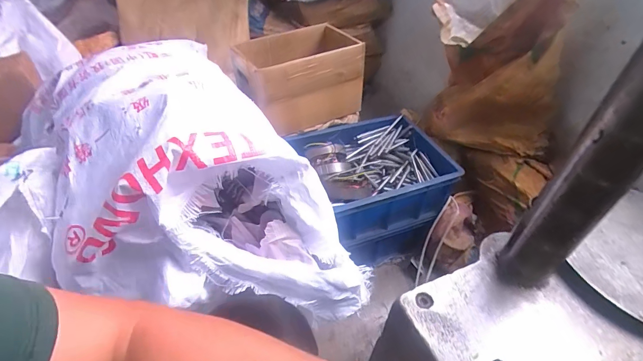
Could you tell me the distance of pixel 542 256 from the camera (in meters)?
0.44

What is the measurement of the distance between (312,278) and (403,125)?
0.61 metres

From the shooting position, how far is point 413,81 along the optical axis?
159.6cm

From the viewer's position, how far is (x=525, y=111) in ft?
3.09

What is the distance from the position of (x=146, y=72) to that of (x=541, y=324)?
82.9 centimetres

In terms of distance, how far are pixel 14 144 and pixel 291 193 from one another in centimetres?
96.5

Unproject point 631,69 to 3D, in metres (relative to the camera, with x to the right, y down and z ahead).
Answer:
(0.268, -0.097, 0.305)

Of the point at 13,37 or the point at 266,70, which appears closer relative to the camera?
the point at 266,70

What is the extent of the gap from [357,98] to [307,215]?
0.51 meters

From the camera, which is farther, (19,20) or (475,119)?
(19,20)

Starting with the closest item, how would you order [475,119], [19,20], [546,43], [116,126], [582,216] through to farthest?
1. [582,216]
2. [116,126]
3. [546,43]
4. [475,119]
5. [19,20]

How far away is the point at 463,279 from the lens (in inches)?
18.68

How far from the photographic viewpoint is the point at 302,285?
624 millimetres

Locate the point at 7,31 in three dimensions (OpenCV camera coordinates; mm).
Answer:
(-1035, -491, 1160)

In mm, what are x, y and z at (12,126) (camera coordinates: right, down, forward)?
(-898, -158, 1023)

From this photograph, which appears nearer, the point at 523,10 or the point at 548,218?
the point at 548,218

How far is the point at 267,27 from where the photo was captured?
146.3 cm

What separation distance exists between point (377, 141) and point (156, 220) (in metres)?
0.68

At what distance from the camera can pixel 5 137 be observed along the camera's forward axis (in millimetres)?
1039

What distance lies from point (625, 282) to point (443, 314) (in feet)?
0.82

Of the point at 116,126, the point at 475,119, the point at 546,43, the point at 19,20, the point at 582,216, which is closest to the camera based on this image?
the point at 582,216

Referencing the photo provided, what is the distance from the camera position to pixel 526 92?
0.91 m

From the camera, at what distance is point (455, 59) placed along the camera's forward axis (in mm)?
1071
